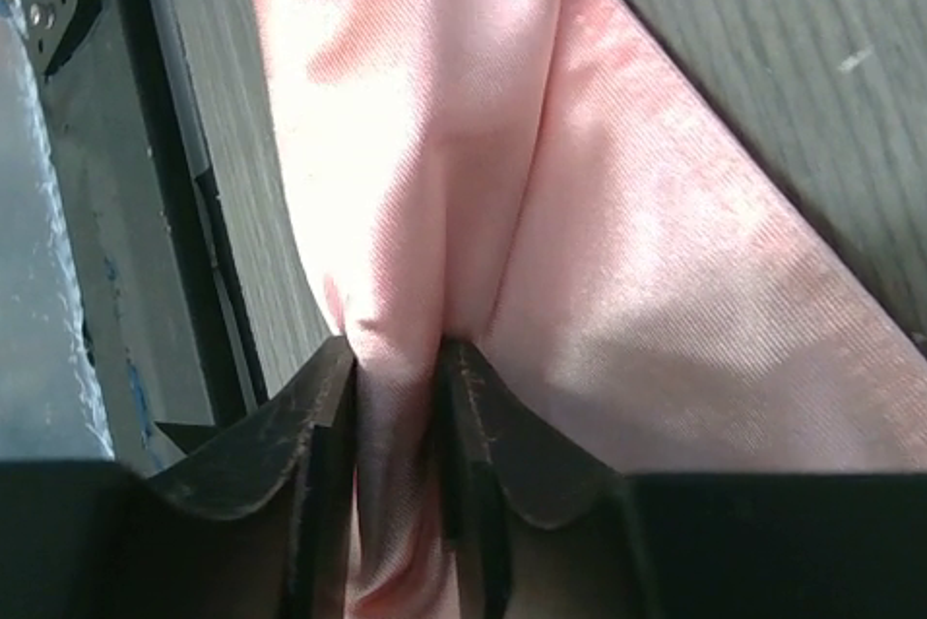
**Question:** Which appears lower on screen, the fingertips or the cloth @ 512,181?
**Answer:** the fingertips

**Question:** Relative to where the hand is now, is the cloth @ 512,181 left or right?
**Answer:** right

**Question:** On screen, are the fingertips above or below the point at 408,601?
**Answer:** above

